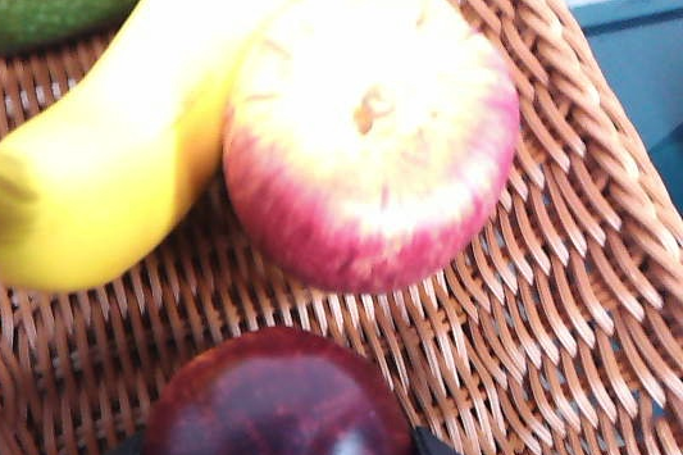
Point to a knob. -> knob not visible
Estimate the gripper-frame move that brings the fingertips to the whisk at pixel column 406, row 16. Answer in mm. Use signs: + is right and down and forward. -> no whisk visible
Please say distance from gripper finger tip until the apple at pixel column 370, row 133. Answer in mm. -> 69
